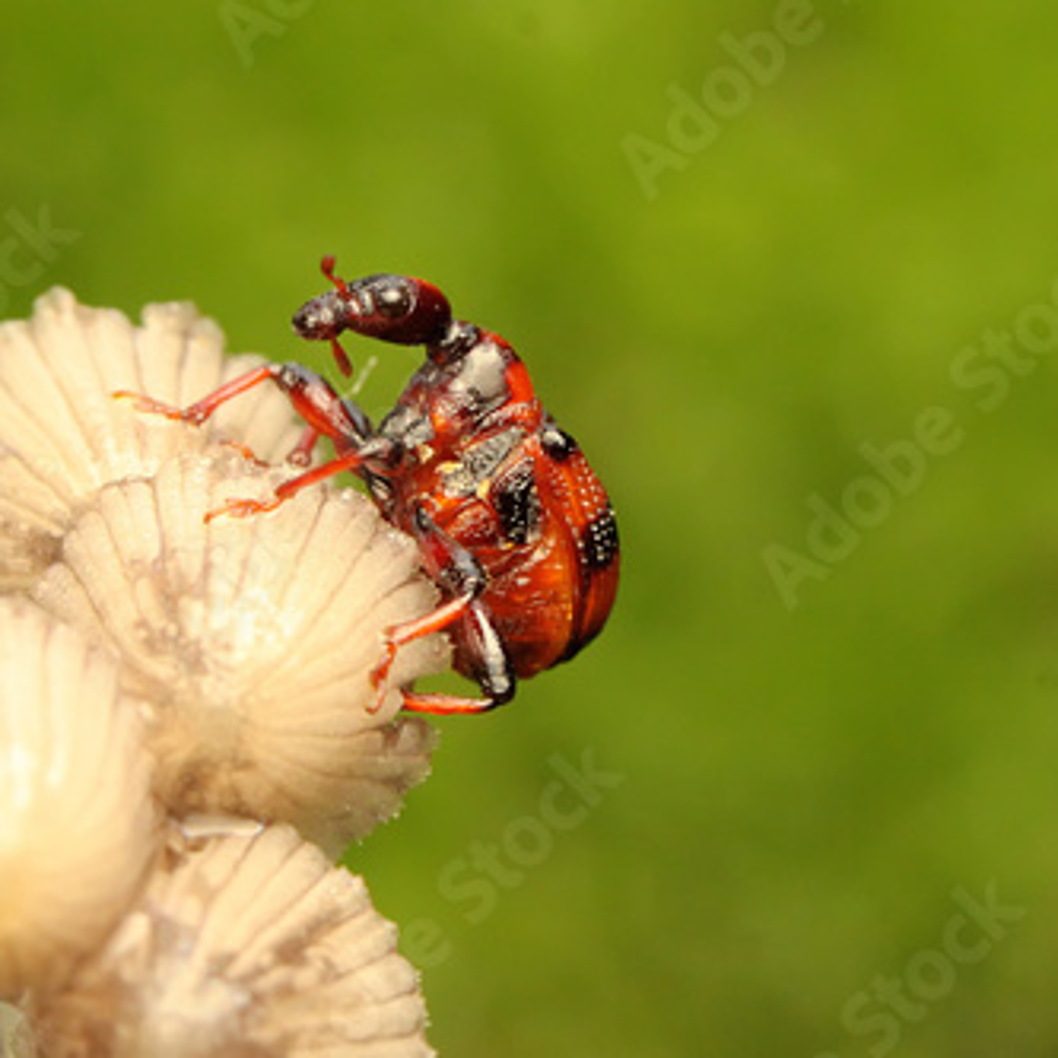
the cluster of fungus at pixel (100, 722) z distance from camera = 48 millimeters
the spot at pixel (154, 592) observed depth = 50 millimeters
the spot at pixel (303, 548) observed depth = 51 millimeters
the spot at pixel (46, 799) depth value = 47 millimeters
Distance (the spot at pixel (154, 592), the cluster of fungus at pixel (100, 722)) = 3 millimeters
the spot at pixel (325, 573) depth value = 51 millimeters
